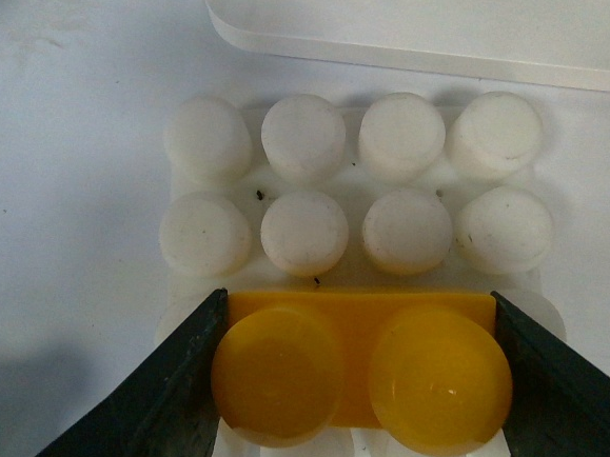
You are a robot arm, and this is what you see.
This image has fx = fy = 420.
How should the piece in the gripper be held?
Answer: Gently but firmly, by its sides.
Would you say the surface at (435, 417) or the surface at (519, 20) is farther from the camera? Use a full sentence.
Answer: Of the two, the surface at (435, 417) and the surface at (519, 20), the farther is the surface at (519, 20).
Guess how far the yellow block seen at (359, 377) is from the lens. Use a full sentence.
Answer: The camera sees the yellow block seen at (359, 377) at a depth of 85 millimeters.
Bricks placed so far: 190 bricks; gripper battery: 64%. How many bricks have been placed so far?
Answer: 190 bricks
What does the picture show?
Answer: A close-up of a gripper holding a small studded toy-like brick over a larger studded one.
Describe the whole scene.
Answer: Two dark gripper fingers at the bottom hold an orange-yellow block with two round studs, above a white block with rows of round studs. The white block rests on a pale surface, and part of another white object with a rounded corner is visible at the top.
